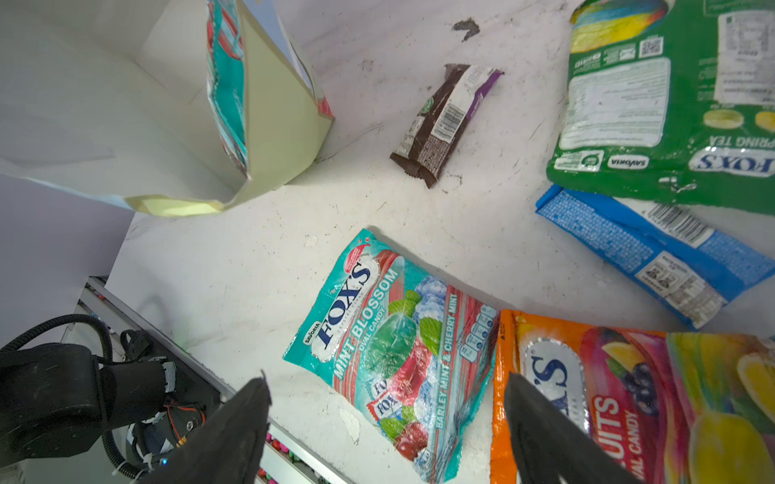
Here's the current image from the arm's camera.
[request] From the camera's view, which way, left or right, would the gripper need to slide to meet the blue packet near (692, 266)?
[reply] right
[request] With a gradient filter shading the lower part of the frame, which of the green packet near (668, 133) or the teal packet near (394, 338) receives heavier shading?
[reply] the teal packet
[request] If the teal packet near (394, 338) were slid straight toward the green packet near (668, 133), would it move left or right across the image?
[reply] right
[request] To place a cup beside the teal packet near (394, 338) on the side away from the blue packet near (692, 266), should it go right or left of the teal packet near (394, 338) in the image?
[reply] left
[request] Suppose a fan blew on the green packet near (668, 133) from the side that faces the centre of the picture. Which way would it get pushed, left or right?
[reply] right
